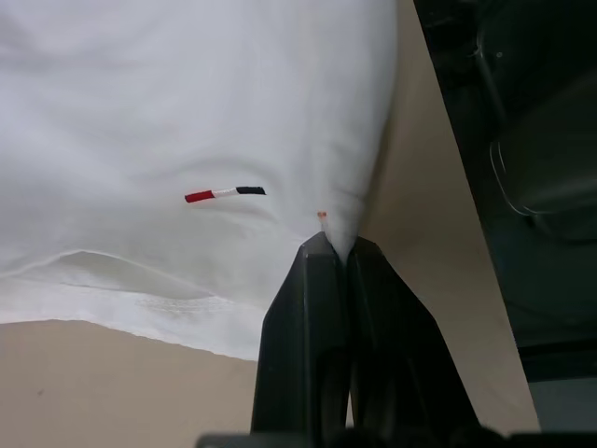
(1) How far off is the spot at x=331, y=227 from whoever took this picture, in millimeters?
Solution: I'd estimate 90 mm.
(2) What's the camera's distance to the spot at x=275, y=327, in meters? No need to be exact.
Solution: The spot at x=275, y=327 sits about 0.07 m away.
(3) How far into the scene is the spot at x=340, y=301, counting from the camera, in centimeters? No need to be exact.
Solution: 7 cm.
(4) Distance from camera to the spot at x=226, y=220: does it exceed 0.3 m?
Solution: nope
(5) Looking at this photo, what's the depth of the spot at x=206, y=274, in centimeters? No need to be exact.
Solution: Somewhere near 13 cm.
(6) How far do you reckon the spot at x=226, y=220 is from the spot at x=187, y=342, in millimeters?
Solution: Somewhere around 49 mm.
